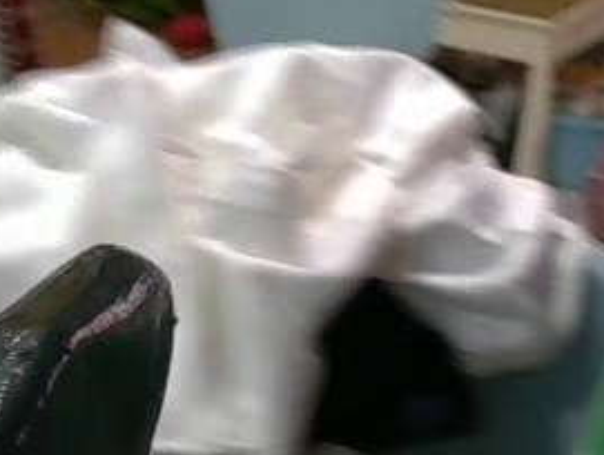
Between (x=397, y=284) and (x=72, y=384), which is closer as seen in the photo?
(x=72, y=384)

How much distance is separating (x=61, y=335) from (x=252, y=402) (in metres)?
0.275

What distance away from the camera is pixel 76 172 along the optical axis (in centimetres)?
42.0

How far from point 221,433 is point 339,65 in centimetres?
27.4

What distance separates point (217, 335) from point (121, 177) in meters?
0.090

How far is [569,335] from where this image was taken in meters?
0.463

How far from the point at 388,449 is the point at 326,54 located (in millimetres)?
243

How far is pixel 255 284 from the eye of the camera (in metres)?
0.372

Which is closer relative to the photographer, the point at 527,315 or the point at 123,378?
the point at 123,378

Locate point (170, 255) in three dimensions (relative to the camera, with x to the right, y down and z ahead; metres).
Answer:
(-0.054, 0.012, 0.380)

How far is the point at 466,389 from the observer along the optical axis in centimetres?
45.1

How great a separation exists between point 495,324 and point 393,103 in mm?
155

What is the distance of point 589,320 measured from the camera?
0.475m

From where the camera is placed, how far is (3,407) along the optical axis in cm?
6.8

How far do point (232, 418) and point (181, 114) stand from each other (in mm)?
202

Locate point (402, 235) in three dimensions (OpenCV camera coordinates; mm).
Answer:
(48, 4, 436)

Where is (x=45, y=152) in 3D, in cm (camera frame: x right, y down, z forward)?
(-12.0, -3.5, 44.1)

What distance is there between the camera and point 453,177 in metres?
0.479

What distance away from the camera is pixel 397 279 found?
1.444 ft

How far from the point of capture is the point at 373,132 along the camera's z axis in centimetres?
50.3
